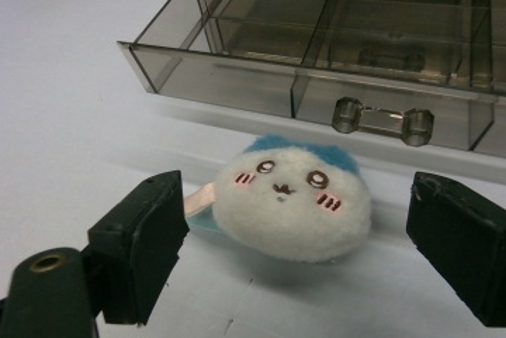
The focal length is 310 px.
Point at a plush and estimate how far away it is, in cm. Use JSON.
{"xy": [291, 207], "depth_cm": 11.0}
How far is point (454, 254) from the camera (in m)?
0.073
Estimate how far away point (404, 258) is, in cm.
12.8
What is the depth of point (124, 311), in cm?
6.4
